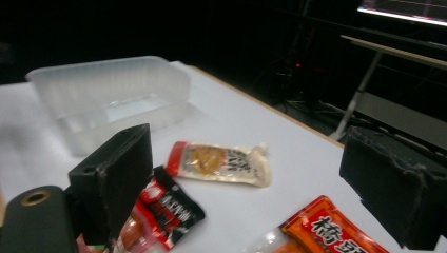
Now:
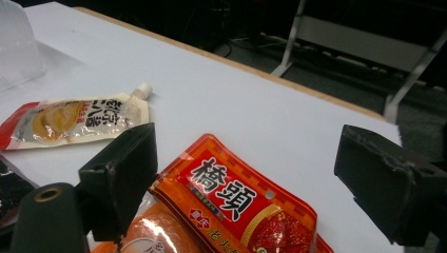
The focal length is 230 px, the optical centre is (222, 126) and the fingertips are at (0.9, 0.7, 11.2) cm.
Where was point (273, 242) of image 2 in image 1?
out of view
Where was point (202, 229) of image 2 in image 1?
out of view
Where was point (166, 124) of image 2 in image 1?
[281, 180]
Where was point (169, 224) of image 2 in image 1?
out of view
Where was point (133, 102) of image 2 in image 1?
[255, 156]
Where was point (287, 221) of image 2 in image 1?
out of view
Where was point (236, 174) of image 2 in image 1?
[350, 234]
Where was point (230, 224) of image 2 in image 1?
out of view
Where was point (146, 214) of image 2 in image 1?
[284, 249]
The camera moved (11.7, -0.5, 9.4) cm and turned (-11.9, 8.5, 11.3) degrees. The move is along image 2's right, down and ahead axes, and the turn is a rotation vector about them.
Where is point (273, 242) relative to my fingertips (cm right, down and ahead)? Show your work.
Same point in image 1: out of view, so can't triangulate
Estimated depth ≈ 18.4 cm
Right of the camera = (x − centre x) × depth / focal length = (273 − 222) × 18.4 / 230 = 4.1 cm
Down from the camera = (y − centre y) × depth / focal length = (242 − 126) × 18.4 / 230 = 9.3 cm
Offset = (right, down, depth) − fingertips = (4.1, 9.3, 18.4) − (0.9, 0.7, 11.2) = (3.2, 8.6, 7.2) cm
Between the fingers? no
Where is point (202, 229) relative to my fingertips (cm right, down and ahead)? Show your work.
Same point in image 1: out of view, so can't triangulate
Estimated depth ≈ 18.9 cm
Right of the camera = (x − centre x) × depth / focal length = (202 − 222) × 18.9 / 230 = -1.6 cm
Down from the camera = (y − centre y) × depth / focal length = (229 − 126) × 18.9 / 230 = 8.5 cm
Offset = (right, down, depth) − fingertips = (-1.6, 8.5, 18.9) − (0.9, 0.7, 11.2) = (-2.5, 7.8, 7.7) cm
Between the fingers? no
